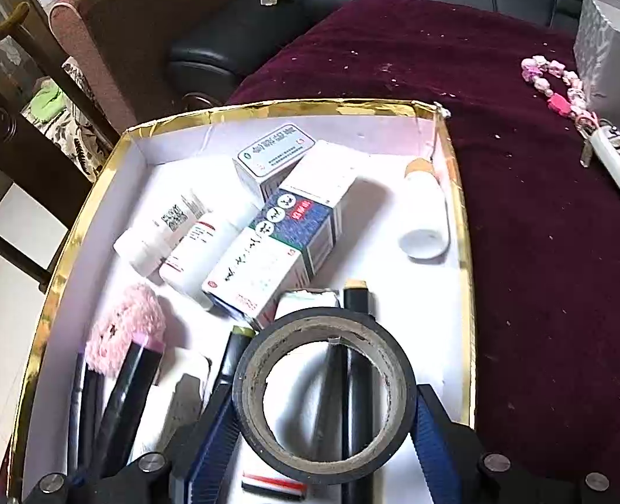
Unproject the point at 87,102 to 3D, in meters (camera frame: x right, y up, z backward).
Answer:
(-0.515, 0.367, -0.674)

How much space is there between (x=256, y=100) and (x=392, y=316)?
22.7cm

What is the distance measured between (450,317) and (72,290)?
225 millimetres

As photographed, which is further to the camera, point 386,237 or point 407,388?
point 386,237

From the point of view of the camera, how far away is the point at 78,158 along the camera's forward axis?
1.362 metres

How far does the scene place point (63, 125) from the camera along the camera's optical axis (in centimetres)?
129.0

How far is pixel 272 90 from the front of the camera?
305 mm

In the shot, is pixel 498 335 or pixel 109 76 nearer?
pixel 498 335

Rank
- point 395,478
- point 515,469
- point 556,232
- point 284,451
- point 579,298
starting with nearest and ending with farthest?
point 515,469 < point 284,451 < point 395,478 < point 579,298 < point 556,232

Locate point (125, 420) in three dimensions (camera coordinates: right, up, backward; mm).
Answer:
(-77, -66, -122)

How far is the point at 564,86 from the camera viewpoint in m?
0.262

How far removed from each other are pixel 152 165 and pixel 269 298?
0.187 meters

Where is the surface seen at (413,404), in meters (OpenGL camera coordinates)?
(0.032, -0.046, -0.101)

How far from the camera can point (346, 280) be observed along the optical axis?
18.3 cm

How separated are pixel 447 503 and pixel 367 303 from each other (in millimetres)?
113

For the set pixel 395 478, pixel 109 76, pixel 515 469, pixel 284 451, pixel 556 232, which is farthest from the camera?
pixel 109 76

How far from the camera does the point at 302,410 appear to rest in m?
0.156

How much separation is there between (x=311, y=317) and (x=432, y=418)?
0.050m

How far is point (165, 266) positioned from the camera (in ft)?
0.583

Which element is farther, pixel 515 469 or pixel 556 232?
pixel 556 232

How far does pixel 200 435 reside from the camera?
0.083 meters

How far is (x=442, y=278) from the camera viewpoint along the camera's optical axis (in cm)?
18.6

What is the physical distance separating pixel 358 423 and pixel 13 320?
1824mm
